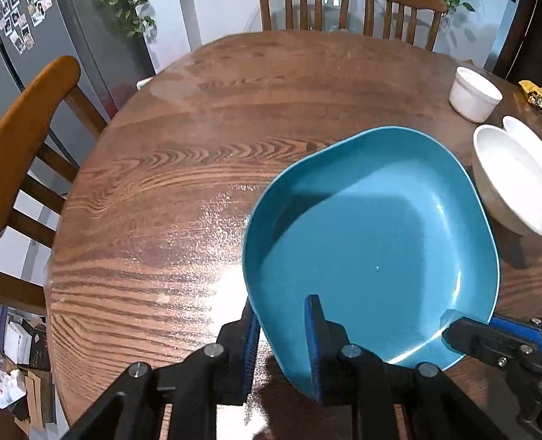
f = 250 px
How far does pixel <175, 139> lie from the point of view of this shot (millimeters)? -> 266 millimeters
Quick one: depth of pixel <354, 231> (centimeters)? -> 12.7 centimeters
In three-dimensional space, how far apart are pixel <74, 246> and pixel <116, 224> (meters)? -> 0.060 meters
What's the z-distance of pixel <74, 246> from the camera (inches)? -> 8.0 inches
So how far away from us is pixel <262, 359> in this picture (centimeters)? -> 14.9 centimeters
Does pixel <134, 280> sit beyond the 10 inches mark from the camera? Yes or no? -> No
